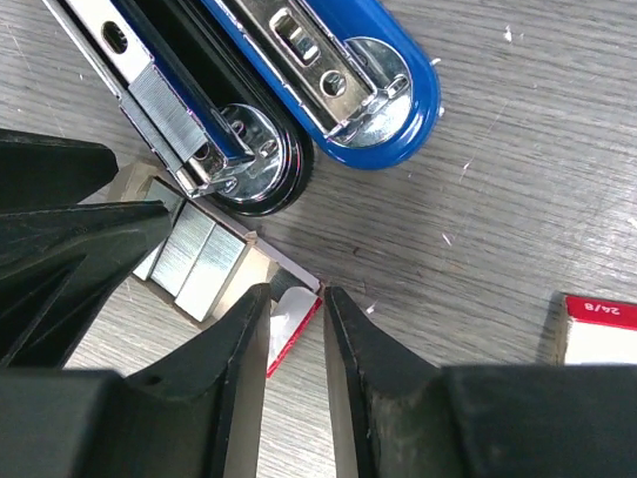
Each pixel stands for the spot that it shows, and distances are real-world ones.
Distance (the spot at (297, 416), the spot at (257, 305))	2.7 inches
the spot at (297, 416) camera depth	6.7 inches
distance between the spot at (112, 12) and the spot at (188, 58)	0.9 inches
